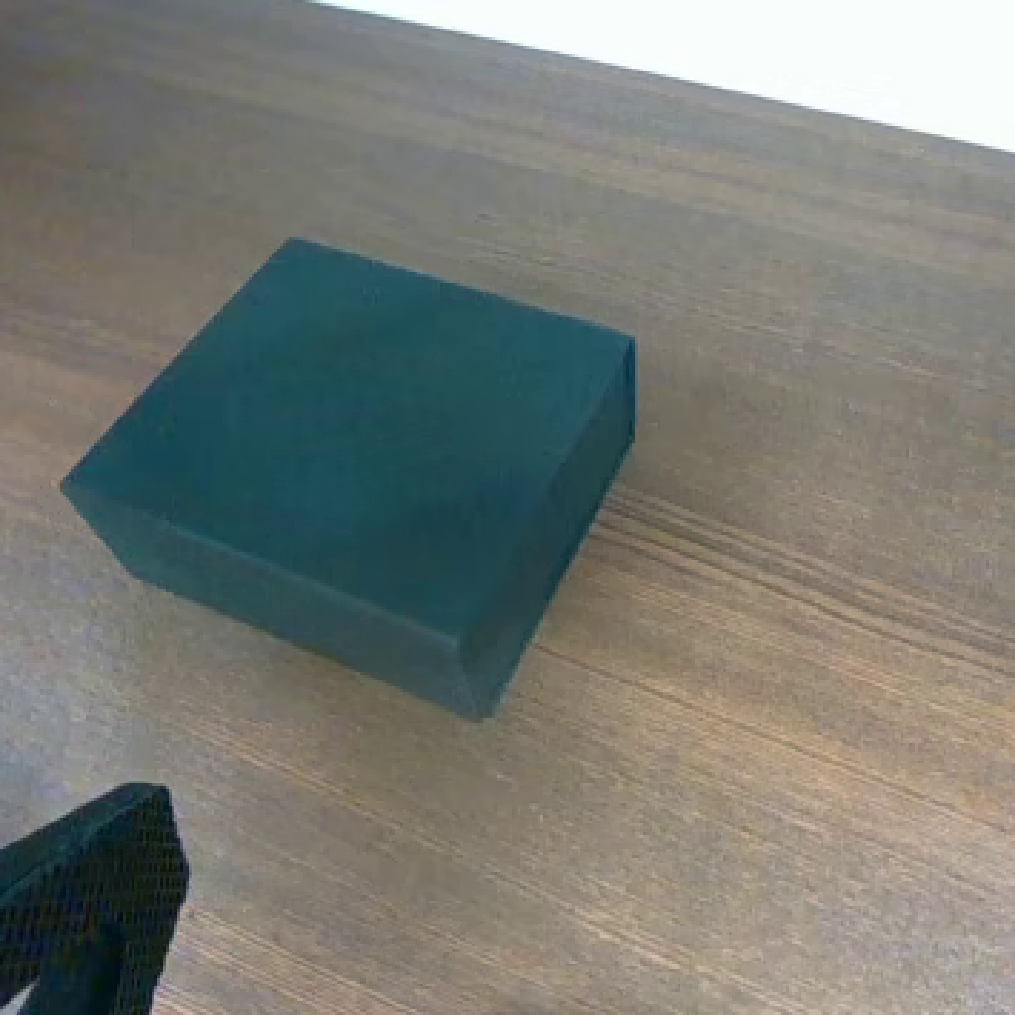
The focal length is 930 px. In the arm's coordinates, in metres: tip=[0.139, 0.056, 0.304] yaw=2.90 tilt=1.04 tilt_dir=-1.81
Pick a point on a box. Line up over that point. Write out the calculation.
Box: at (344, 476)
Where the gripper would land: below the picture
Error right in the picture: about -0.126 m
Error up in the picture: about 0.216 m
Picture right, in the arm's axes = (cos(yaw), sin(yaw)) = (cos(2.90), sin(2.90)) = (-0.971, 0.239)
Picture up, in the arm's axes = (-sin(yaw), cos(yaw)) = (-0.239, -0.971)
Move = error right * picture right + error up * picture up = -0.126 * (-0.971, 0.239) + 0.216 * (-0.239, -0.971) = (0.071, -0.240) m
Target = tip + move = (0.139, 0.056) + (0.071, -0.240) = (0.210, -0.184) m
Length of the move = sqrt(0.071^2 + (-0.240)^2) = 0.250 m
Lined up already (within 0.02 m)? 0.250 >= 0.02, so no
